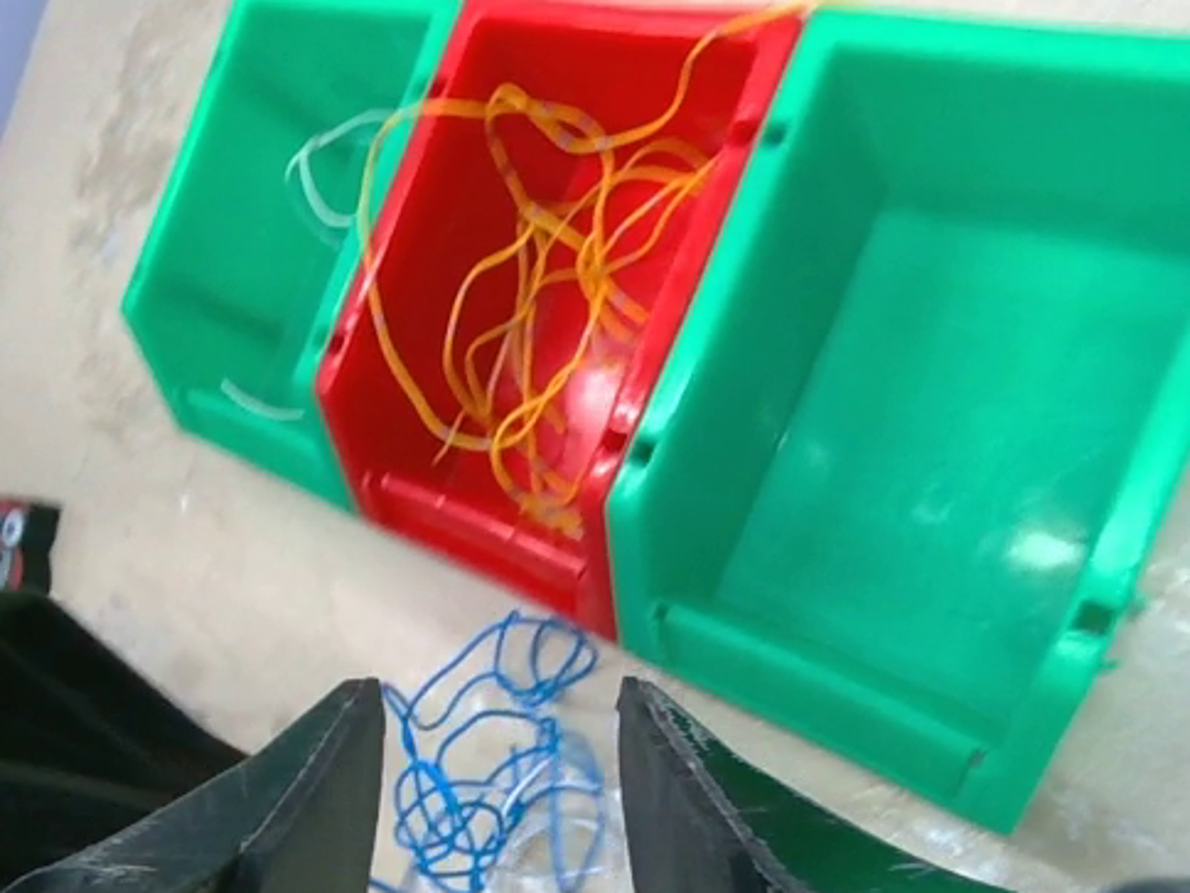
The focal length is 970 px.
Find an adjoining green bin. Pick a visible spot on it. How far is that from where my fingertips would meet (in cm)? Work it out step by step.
Where the fingertips would meet: pixel (497, 702), depth ≈ 14.9 cm
Adjoining green bin: pixel (987, 281), depth ≈ 29.0 cm
Ahead = object depth - fingertip depth = 29.0 - 14.9 = 14.1 cm
Right of the fingertips ≈ 14.7 cm
Down from the fingertips ≈ -11.0 cm
Straight-line distance = sqrt(ahead^2 + right^2 + down^2) = sqrt(14.1^2 + 14.7^2 + (-11.0)^2) = 23.1 cm
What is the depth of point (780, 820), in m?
0.088
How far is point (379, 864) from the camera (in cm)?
38.3
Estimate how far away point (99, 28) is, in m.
0.572
